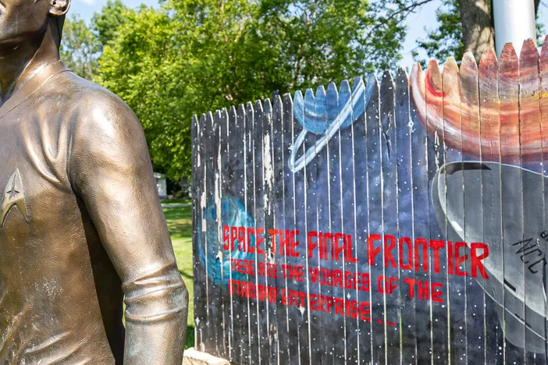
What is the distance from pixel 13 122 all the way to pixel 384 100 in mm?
2901

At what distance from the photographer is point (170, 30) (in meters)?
20.9

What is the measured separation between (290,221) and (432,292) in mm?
1419

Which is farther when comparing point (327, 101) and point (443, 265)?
point (327, 101)

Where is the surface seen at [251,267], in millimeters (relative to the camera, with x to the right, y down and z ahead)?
(-215, 796, 4963)

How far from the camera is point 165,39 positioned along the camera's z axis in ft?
71.9

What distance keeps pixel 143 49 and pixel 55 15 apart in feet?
74.5

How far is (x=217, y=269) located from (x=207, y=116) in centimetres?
154

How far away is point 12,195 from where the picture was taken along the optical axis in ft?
4.78

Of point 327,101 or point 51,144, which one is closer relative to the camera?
point 51,144

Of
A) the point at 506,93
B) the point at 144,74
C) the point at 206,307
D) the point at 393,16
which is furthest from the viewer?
the point at 144,74

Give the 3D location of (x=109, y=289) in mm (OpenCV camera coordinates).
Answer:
(-500, 326, 1588)

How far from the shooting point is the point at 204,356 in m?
5.35

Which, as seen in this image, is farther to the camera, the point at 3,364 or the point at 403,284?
the point at 403,284

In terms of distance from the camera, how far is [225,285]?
5.19 meters

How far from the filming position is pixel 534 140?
3.27 metres

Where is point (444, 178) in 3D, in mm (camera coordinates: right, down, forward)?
(1139, -25, 3644)

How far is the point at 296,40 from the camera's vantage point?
18.3 m

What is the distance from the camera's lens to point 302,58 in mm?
18810

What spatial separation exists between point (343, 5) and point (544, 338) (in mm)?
12127

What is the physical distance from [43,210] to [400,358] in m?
3.13

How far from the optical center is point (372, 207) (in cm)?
404

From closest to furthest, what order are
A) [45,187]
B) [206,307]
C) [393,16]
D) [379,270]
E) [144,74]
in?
[45,187]
[379,270]
[206,307]
[393,16]
[144,74]
